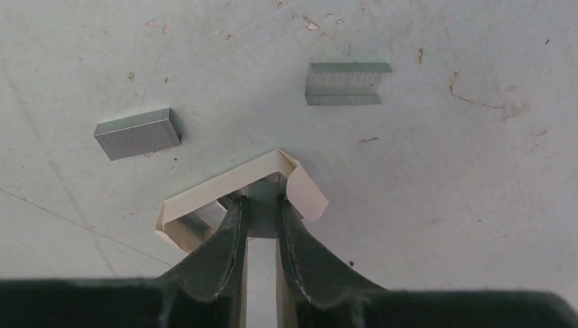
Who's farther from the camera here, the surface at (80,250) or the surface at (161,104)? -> the surface at (80,250)
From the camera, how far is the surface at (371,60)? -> 12.3 centimeters
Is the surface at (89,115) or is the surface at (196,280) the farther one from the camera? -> the surface at (89,115)
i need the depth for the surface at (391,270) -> 23.2 centimeters
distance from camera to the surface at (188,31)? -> 10.7 centimeters
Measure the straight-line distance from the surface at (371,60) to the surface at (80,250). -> 15.5 centimeters
